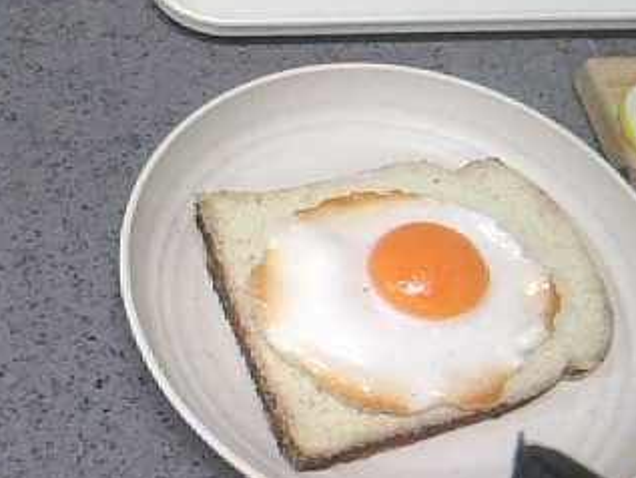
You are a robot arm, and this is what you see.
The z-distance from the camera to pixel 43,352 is 32.6 centimetres.
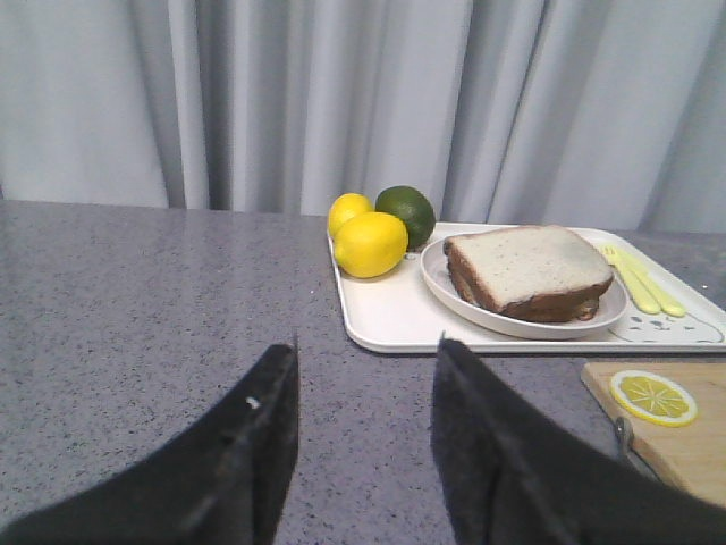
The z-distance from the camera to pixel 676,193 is 79.9 centimetres.
